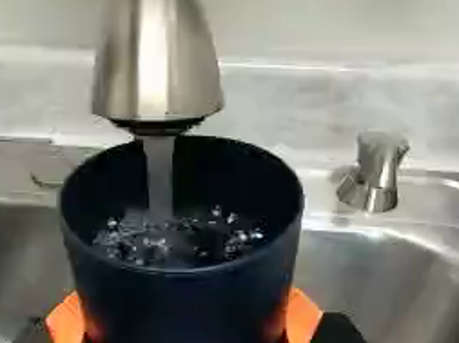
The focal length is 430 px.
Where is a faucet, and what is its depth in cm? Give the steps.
Position in the image: (369, 187)
Edges: (363, 208), (387, 134)
Span in the image = sqrt((387 - 363)^2 + (208 - 134)^2) = 78 px
Physical span: about 6.7 cm
Distance from the camera = focal length * physical span / span in the image = 430 * 6.7 / 78 = 36.9 cm
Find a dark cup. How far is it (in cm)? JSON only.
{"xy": [187, 338], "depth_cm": 12.3}
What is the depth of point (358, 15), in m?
0.409
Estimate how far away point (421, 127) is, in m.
0.436
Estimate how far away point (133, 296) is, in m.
0.118
